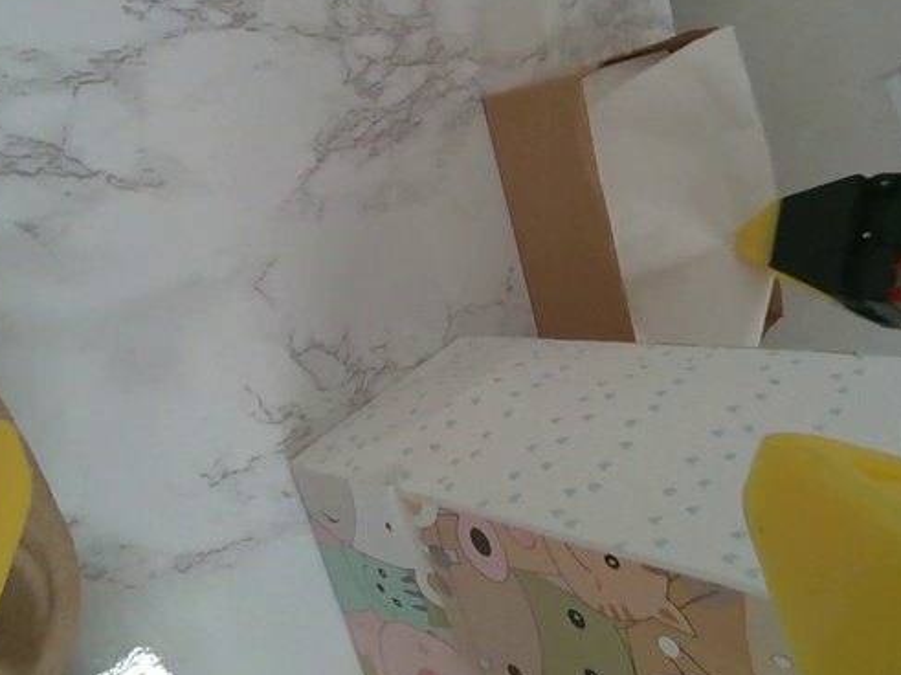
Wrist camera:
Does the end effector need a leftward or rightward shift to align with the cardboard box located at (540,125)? To grasp the cardboard box located at (540,125), the jaws have to slide right.
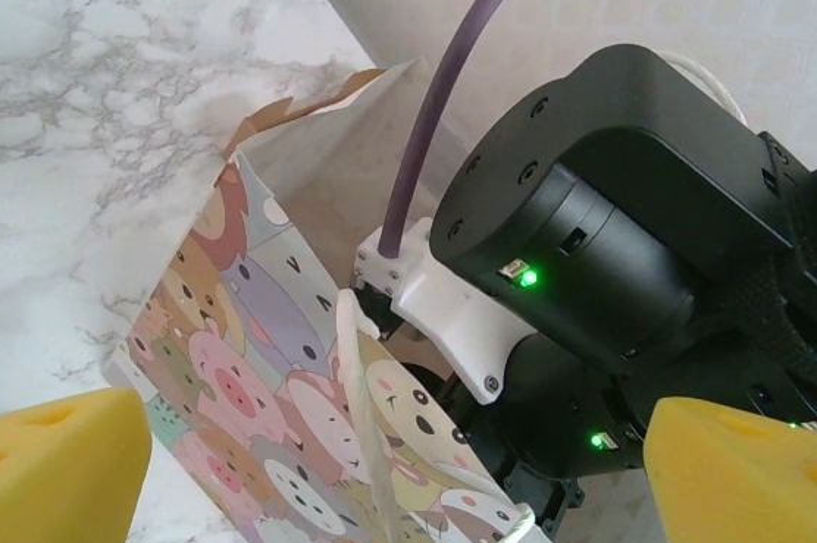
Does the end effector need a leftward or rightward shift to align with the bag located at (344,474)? To grasp the bag located at (344,474), the jaws have to slide left.
